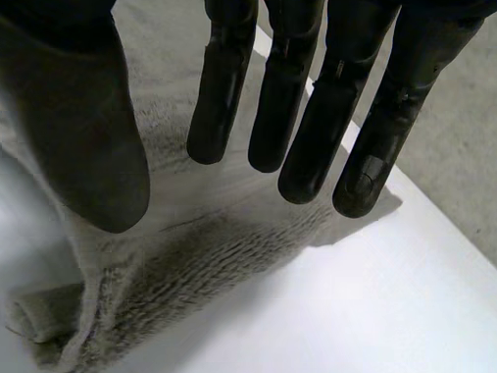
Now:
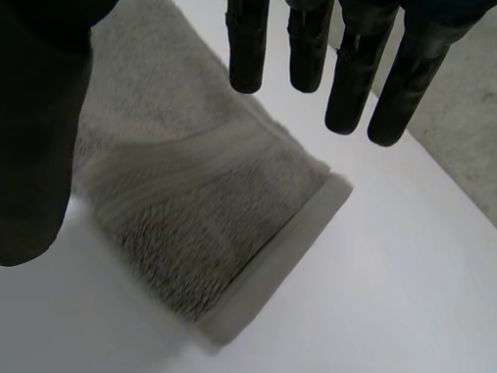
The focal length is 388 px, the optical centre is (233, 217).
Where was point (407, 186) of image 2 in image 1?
[478, 299]
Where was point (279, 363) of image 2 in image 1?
out of view
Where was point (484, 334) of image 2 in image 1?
out of view
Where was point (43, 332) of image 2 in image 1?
out of view
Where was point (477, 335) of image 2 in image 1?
out of view
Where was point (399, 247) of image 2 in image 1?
out of view
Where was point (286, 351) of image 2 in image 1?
out of view
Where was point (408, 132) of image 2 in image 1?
[458, 230]
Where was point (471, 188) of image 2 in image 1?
out of view
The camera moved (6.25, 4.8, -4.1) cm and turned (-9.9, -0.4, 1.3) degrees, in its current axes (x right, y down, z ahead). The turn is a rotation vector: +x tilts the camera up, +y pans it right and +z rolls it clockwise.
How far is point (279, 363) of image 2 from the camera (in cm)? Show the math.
Match in image 1: out of view, so can't triangulate
Depth: about 23.4 cm
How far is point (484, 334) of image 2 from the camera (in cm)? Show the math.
Match in image 1: out of view, so can't triangulate
Depth: about 39.1 cm
